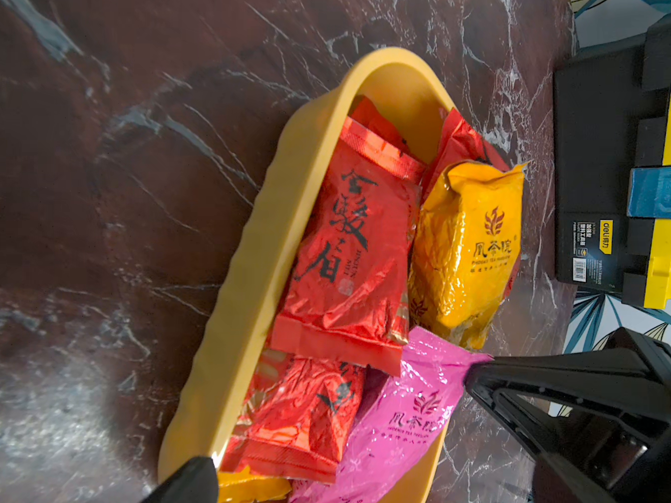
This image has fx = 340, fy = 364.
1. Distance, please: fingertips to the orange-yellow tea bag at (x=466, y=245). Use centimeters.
9.6 centimeters
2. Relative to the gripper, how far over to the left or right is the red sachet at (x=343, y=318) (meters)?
0.011 meters to the left
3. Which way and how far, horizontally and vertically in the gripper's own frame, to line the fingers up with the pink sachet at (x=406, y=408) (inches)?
0.6 inches to the right / 1.5 inches down
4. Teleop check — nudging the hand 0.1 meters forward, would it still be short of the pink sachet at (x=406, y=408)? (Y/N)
N
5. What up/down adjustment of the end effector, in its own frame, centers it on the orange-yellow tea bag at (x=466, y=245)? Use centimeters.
3.2 centimeters up
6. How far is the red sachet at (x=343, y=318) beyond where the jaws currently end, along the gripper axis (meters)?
0.045 meters
